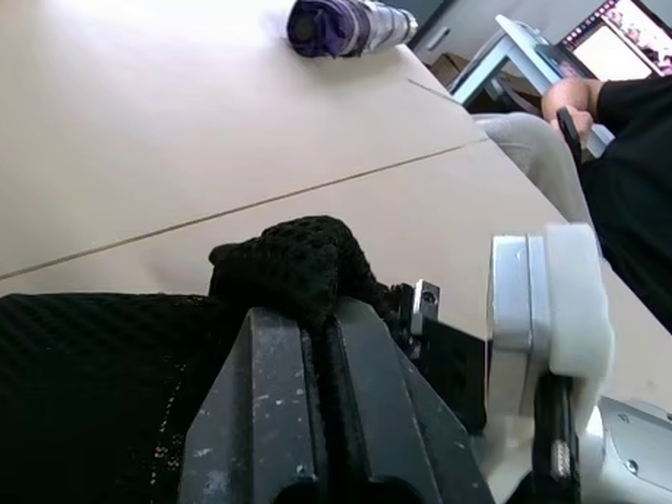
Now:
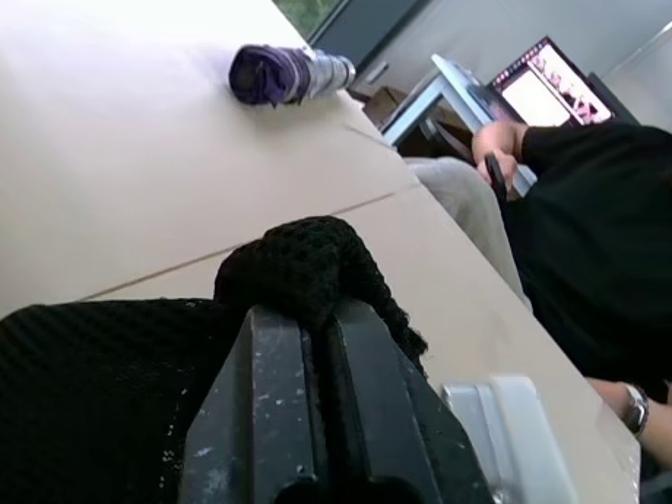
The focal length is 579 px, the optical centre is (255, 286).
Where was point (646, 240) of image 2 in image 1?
out of view
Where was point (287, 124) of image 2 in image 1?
[347, 77]
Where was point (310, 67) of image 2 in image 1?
[370, 17]
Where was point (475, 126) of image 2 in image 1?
[544, 87]
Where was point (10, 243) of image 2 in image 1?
[78, 179]
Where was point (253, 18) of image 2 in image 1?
out of view
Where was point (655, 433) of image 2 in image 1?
out of view
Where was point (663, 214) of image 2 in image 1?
out of view
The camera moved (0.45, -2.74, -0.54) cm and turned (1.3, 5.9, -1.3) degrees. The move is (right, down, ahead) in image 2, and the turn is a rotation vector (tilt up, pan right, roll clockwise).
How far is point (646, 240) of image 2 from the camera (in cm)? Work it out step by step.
Same point in image 1: out of view, so can't triangulate
Depth: about 96.8 cm
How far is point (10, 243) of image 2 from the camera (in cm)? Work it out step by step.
Same point in image 1: (78, 179)
Lens distortion: small
With the camera's turn undone = (78, 179) rotated by (-1.3, -5.9, 1.3) degrees = (14, 184)
Parallax in y = 184 - 243 = -59 px
Pixels from centre = 184 - 286 = -102 px
Depth = (focal length * move down - pixels from centre * move ahead) / parallax = (579 * (-2.74) - (-102) * (-0.54)) / (-59) = (-1586.46 - 55.08) / (-59) = -1641.54 / (-59) = 27.8 cm
